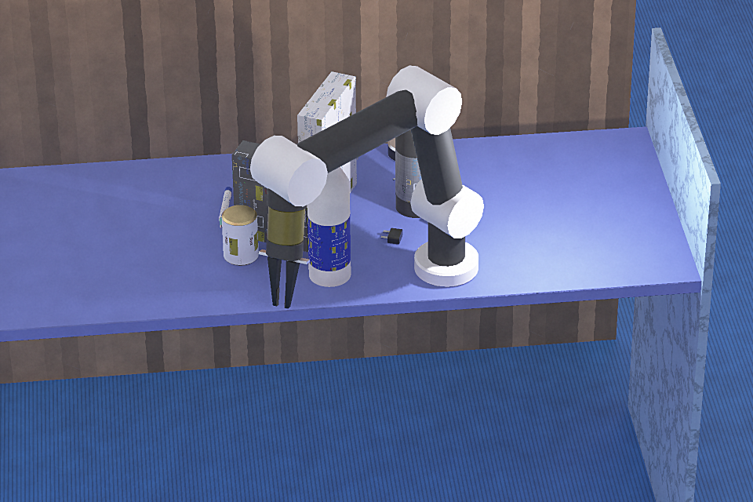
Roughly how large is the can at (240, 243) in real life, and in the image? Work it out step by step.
Real size: about 12.7 cm
Edges: (239, 205), (241, 265)
Size in the image = sqrt((241 - 239)^2 + (265 - 205)^2) = 60 px
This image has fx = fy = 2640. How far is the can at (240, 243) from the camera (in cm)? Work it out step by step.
Depth = focal length * real size / size in the image = 2640 * 12.7 / 60 = 558.8 cm
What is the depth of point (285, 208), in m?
5.104
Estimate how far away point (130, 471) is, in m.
6.284
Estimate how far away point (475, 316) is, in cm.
660.0
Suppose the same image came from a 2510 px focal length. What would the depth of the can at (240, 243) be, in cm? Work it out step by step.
Depth = focal length * real size / size in the image = 2510 * 12.7 / 60 = 531.3 cm
